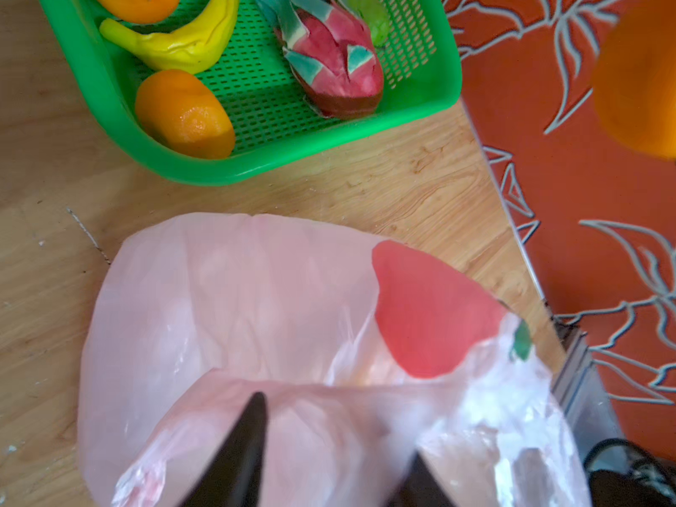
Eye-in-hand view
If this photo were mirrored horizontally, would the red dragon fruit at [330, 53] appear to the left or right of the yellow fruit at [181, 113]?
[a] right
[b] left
b

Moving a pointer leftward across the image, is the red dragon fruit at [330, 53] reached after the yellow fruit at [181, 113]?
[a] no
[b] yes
a

